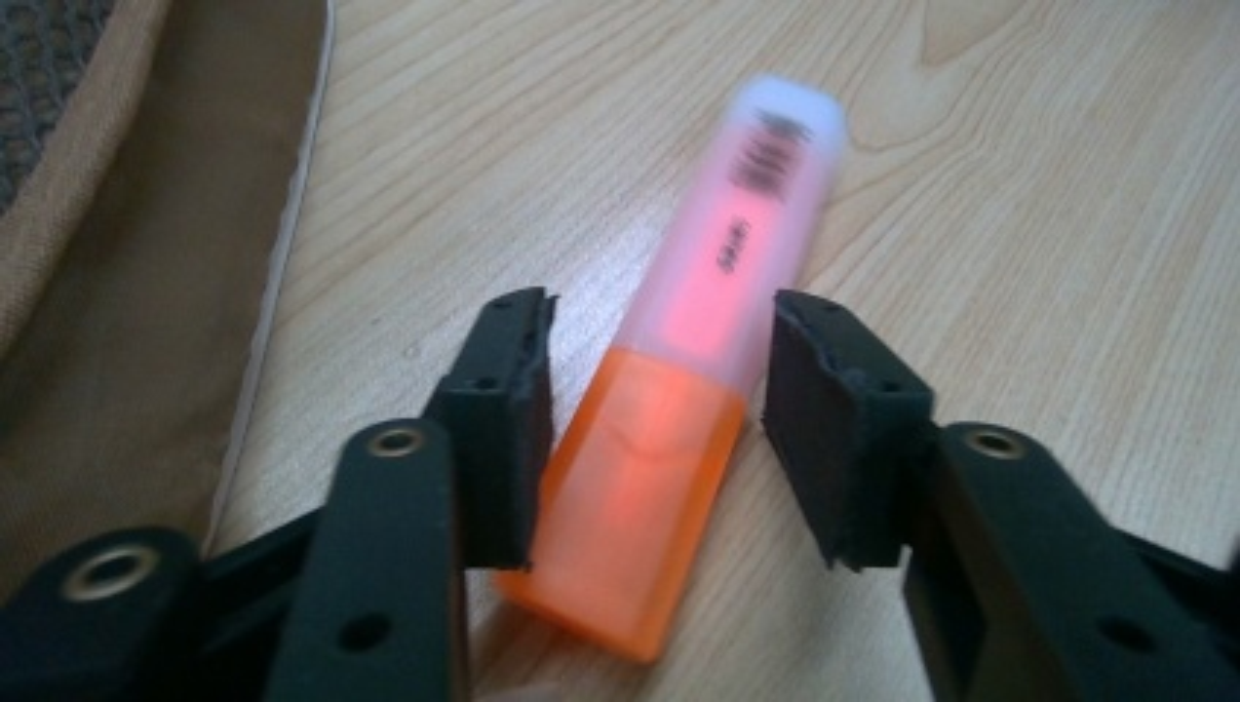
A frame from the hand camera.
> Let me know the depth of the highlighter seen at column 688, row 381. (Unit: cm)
10 centimeters
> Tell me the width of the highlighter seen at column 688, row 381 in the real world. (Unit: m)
0.02 meters
